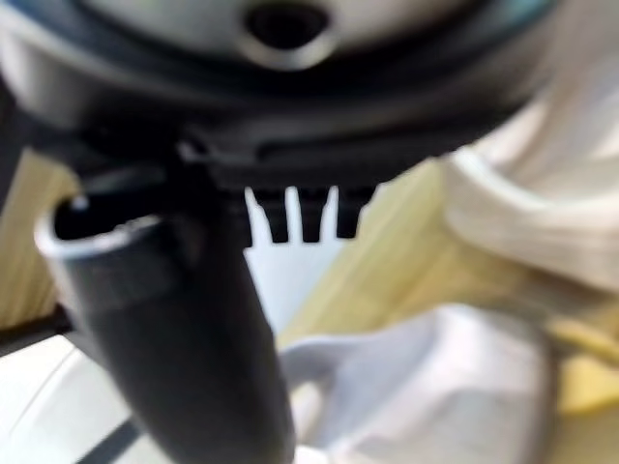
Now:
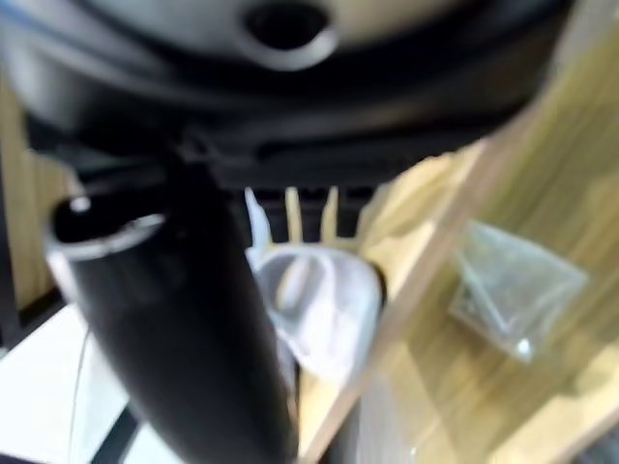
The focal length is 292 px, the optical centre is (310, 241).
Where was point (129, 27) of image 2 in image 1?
on the gripper
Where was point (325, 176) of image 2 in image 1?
on the gripper
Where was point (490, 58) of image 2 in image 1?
on the gripper
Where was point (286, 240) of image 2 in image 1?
on the gripper
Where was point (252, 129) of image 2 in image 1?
on the gripper
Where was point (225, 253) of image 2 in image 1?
on the gripper
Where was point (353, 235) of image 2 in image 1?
on the gripper
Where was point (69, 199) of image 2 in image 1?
on the gripper
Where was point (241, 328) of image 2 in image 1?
on the gripper
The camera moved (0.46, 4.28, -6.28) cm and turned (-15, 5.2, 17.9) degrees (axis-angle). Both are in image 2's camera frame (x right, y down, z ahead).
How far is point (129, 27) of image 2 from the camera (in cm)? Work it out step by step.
Same point in image 1: it moves with the camera, so can't triangulate
Depth ≈ 3.8 cm
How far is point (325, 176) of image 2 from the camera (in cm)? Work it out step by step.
Same point in image 1: it moves with the camera, so can't triangulate
Depth ≈ 6.8 cm
